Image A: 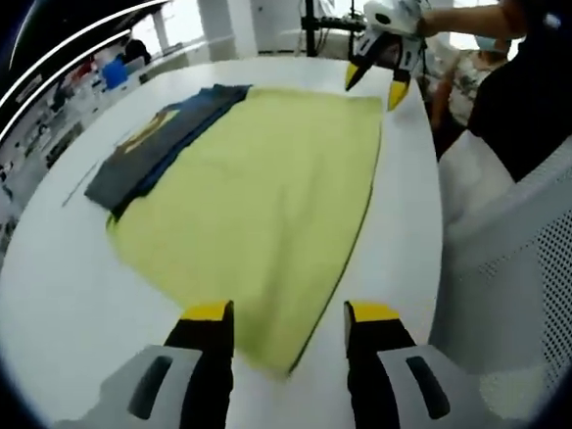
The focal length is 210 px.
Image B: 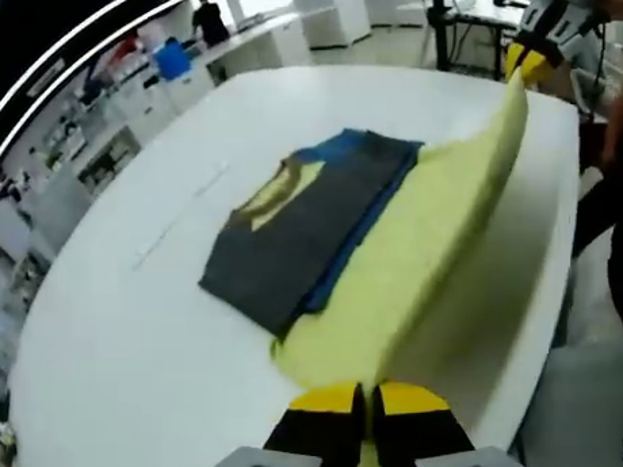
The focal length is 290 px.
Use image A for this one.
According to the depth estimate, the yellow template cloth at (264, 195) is 18 cm from the camera.
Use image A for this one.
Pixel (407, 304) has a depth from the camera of 12 cm.
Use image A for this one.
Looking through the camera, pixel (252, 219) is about 17 cm away.
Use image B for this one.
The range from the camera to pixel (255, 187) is 45 cm.
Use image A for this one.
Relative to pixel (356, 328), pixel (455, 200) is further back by 10 cm.
